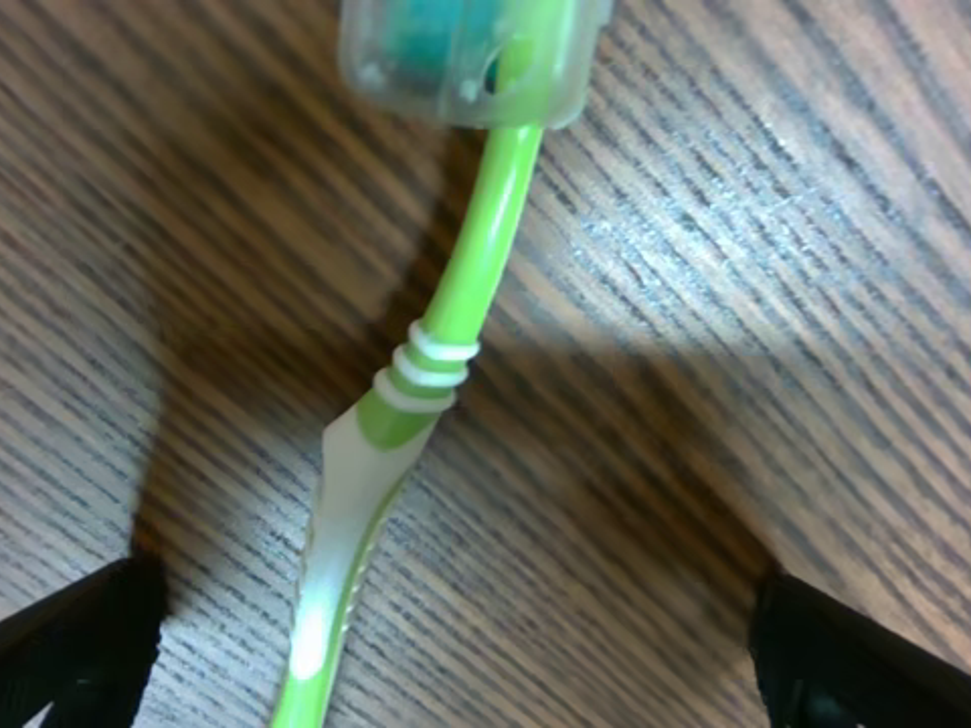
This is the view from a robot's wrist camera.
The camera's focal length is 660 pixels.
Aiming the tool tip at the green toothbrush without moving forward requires 0.2 cm right and 7.1 cm up.
